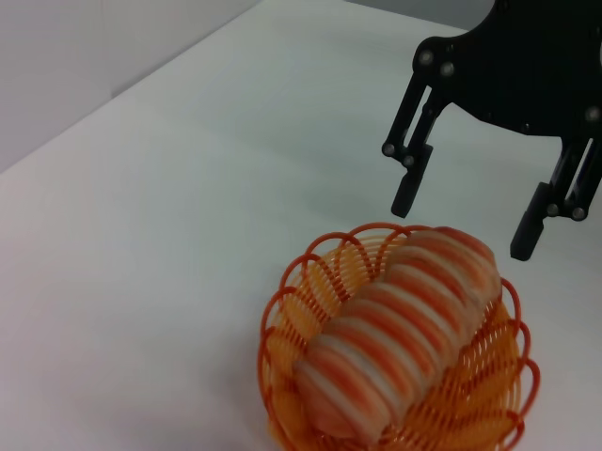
Prompt: Estimate how far from the lens the spot at (x=511, y=320) is. Answer in m.
Response: 0.304

Prompt: Estimate how far from the lens the basket at (x=283, y=311) is. Answer in m.
Response: 0.290

Prompt: Estimate how far from the lens the spot at (x=182, y=254) is. Answer in m.
Response: 0.377

Prompt: Estimate how far from the lens the spot at (x=47, y=150) is. Answer in m.
Response: 0.453

Prompt: Estimate how far from the lens the long bread at (x=395, y=329) is. Answer in m.
Response: 0.268

Prompt: Estimate how far from the lens the spot at (x=199, y=421) is. Answer in m.
Response: 0.288

Prompt: Say how far the basket at (x=283, y=311) is from the spot at (x=182, y=254). Answer in m.
Response: 0.114

Prompt: Taking depth into account, what's the distance between the long bread at (x=395, y=329) and the spot at (x=472, y=256)? Answer in m.
Response: 0.063

